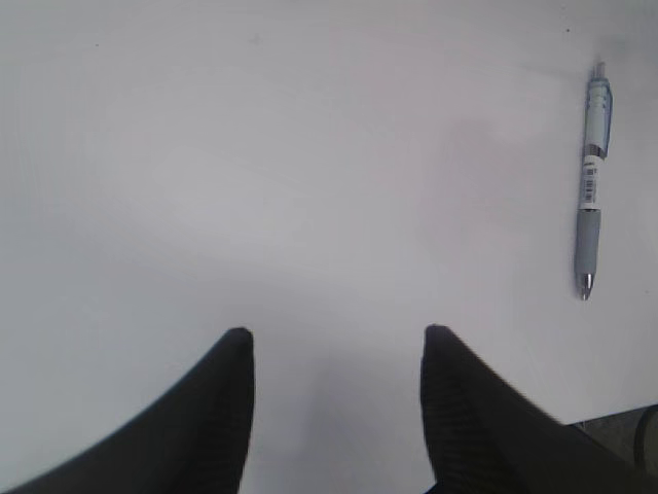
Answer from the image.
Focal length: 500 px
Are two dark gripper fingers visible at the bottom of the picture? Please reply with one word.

Yes

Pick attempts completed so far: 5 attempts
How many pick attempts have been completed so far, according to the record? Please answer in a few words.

5 attempts

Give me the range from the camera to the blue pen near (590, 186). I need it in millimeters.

310

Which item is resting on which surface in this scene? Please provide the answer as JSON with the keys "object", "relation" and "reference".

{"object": "pen", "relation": "on", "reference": "white surface"}

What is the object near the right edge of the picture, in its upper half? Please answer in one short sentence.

It is a retractable pen with a grey grip.

